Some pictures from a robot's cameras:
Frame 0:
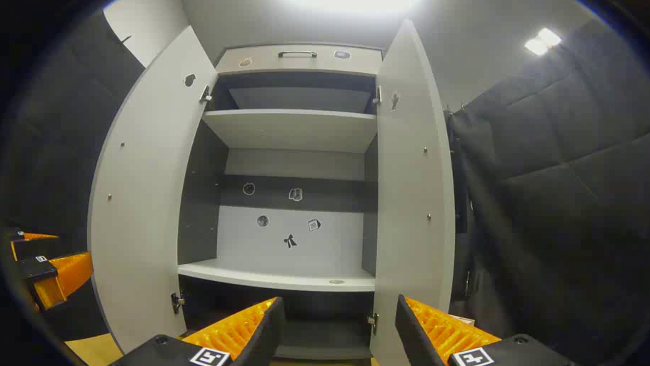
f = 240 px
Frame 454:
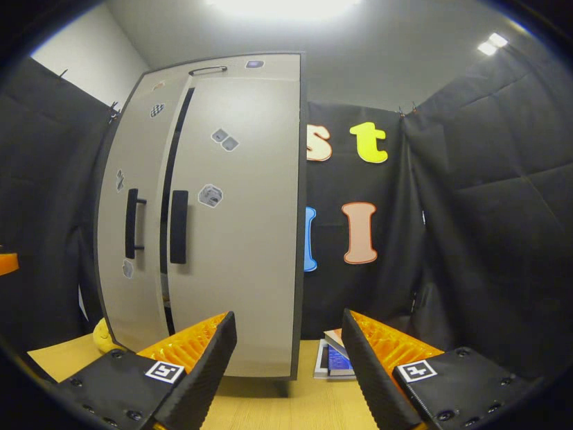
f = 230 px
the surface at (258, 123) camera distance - 15.8in.
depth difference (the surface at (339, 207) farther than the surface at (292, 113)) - 21.5in.
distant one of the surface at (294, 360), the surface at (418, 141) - The surface at (418, 141).
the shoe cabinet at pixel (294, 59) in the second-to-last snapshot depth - 23.4in.
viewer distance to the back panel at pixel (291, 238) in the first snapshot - 27.8in.
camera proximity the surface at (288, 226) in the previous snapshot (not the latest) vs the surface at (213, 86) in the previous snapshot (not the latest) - The surface at (213, 86) in the previous snapshot (not the latest).
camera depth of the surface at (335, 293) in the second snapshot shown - 36.1in.
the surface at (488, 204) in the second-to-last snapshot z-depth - 34.8in.
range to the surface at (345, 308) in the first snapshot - 25.2in.
